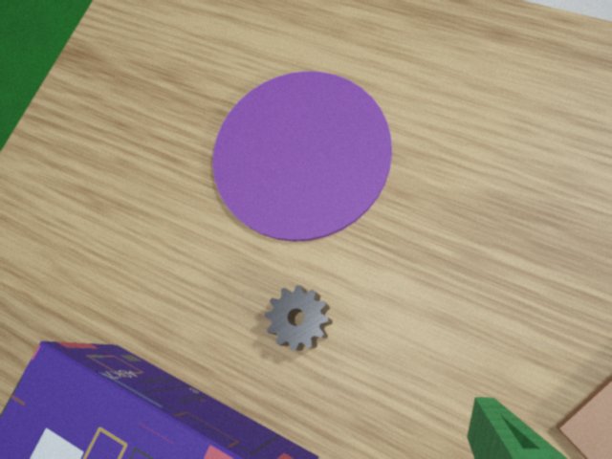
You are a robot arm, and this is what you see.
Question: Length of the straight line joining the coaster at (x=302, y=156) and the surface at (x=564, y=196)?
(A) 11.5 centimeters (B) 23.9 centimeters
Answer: (A) 11.5 centimeters

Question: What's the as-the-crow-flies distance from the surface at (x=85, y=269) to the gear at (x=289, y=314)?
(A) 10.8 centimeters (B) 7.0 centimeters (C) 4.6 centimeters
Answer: (A) 10.8 centimeters

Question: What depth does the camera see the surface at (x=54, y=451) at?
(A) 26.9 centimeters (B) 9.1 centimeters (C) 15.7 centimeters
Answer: (C) 15.7 centimeters

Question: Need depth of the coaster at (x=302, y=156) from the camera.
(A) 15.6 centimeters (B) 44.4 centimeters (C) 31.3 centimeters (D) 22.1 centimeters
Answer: (D) 22.1 centimeters

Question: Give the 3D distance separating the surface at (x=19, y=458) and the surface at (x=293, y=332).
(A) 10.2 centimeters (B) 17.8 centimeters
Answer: (A) 10.2 centimeters

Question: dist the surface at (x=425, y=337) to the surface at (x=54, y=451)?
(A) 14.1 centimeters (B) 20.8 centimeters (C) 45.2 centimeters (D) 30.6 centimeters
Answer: (A) 14.1 centimeters

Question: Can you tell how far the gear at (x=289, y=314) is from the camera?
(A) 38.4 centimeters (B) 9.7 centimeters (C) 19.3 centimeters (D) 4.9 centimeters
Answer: (C) 19.3 centimeters

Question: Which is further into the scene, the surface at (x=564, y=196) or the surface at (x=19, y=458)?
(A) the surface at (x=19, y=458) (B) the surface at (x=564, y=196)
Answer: (B) the surface at (x=564, y=196)

